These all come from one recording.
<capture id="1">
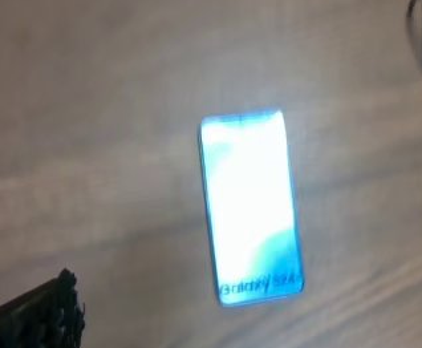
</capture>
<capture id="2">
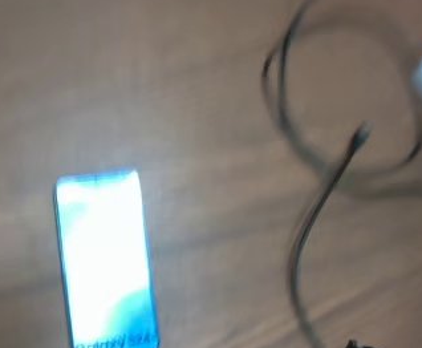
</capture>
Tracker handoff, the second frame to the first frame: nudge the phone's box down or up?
up
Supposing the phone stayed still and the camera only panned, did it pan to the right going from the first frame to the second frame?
yes
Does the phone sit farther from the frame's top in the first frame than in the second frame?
no
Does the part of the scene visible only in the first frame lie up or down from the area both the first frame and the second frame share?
down
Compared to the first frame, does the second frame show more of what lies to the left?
no
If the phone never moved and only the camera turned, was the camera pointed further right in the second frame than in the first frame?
yes
